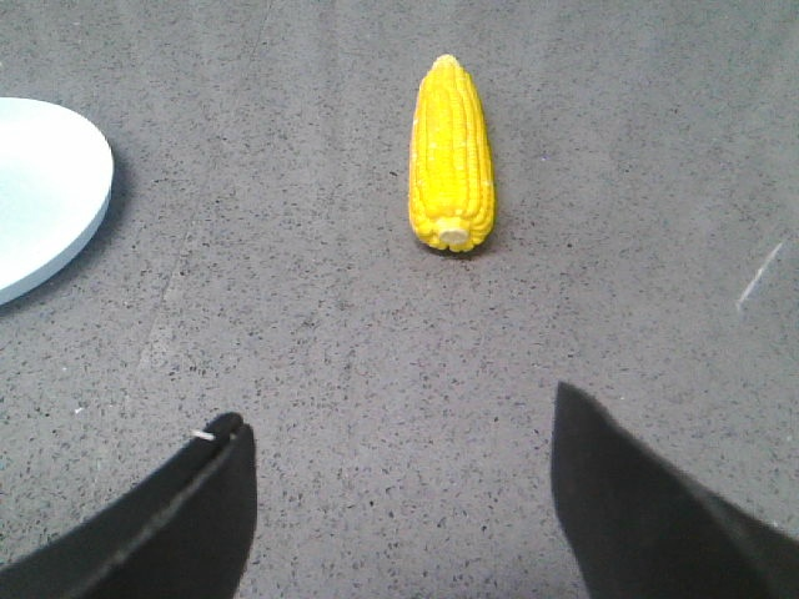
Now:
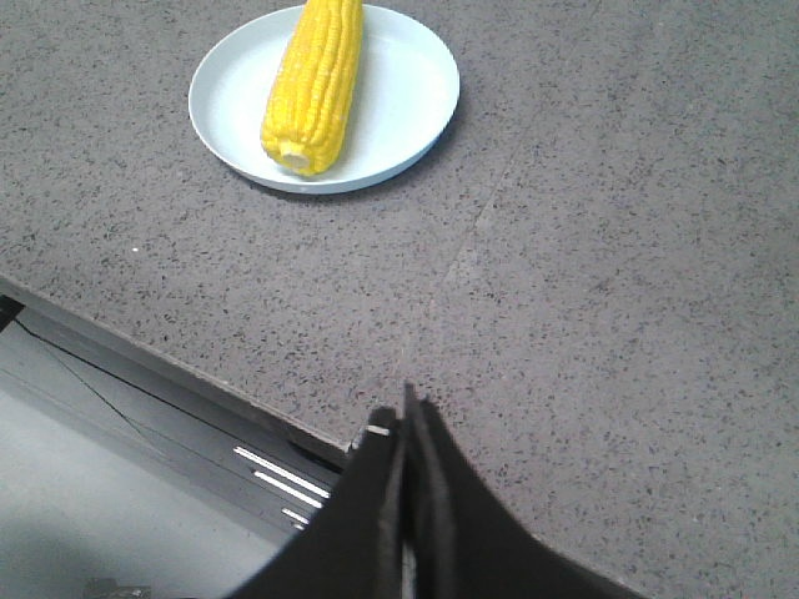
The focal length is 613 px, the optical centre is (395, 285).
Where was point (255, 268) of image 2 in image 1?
out of view
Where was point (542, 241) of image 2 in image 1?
[239, 295]
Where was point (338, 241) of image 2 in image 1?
[1, 364]
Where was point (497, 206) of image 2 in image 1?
[185, 272]
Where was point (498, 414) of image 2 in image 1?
hidden
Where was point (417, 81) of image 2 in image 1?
[71, 165]
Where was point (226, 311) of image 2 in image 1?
out of view
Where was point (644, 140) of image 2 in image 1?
[320, 170]
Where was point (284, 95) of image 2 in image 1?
out of view
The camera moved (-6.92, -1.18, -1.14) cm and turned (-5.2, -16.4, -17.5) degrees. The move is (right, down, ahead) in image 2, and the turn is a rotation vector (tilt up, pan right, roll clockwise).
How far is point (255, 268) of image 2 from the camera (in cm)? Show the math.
Same point in image 1: out of view, so can't triangulate
Estimated depth ≈ 36.4 cm
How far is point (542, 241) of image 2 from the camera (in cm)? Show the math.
Same point in image 1: (239, 295)
Lens distortion: small
Corrected for the turn = (239, 295) rotated by (5.2, 16.4, 17.5) degrees = (427, 220)
Shift in x = 427 - 542 = -115 px
Pixels from centre = 427 - 395 = 32 px
Depth = (focal length · move right - pixels from centre · move ahead) / shift = (613 · (-6.92) - 32 · (-1.14)) / (-115) = (-4241.96 - (-36.48)) / (-115) = -4205.48 / (-115) = 36.6 cm
